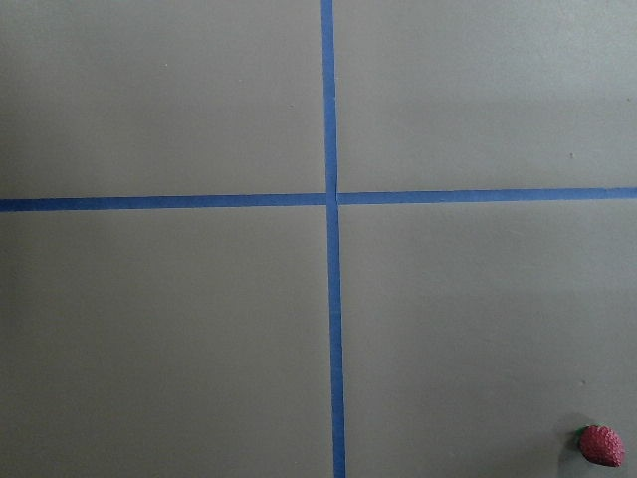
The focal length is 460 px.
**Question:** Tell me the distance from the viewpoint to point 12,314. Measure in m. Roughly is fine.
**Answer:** 0.37 meters

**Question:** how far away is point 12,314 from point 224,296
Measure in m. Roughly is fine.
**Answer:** 0.17 meters

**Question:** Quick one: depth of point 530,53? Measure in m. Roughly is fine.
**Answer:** 0.39 meters

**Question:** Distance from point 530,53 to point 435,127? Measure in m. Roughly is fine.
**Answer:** 0.11 meters

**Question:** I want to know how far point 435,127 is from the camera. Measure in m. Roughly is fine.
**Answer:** 0.39 meters

